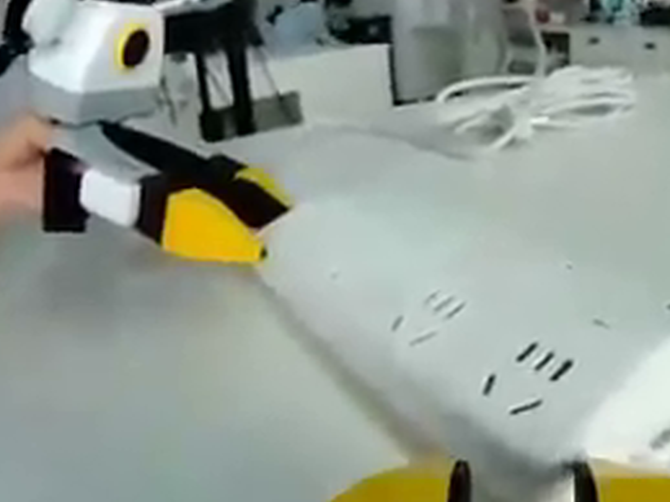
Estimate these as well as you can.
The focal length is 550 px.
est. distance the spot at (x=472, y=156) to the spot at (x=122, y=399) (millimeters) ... 334
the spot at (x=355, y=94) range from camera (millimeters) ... 2122
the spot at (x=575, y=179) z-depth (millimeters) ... 353
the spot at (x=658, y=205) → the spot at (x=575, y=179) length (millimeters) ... 73
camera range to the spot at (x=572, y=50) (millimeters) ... 2701
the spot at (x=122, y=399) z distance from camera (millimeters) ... 209
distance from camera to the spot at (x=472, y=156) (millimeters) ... 437
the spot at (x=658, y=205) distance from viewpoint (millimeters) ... 288
